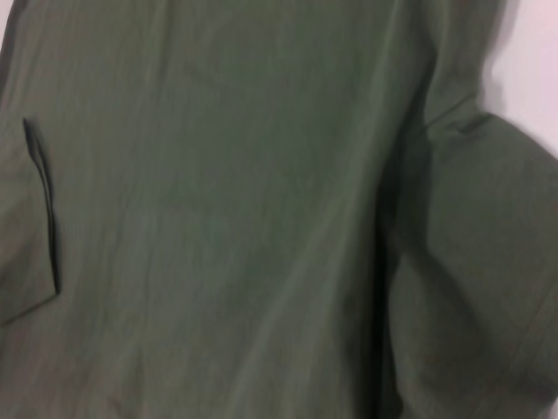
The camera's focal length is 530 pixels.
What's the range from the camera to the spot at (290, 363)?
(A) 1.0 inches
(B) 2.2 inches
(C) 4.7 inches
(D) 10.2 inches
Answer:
D
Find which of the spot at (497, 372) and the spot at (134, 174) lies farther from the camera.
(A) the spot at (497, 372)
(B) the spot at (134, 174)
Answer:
B
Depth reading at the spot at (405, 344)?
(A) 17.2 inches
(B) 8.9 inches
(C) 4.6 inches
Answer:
B
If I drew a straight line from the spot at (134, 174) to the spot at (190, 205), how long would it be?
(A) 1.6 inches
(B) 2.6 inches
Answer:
B
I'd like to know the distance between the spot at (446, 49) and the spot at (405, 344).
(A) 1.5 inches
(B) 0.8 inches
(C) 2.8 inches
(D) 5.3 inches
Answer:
D
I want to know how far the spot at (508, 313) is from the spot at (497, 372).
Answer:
0.9 inches.
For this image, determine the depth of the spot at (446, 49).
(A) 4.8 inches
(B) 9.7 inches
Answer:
B
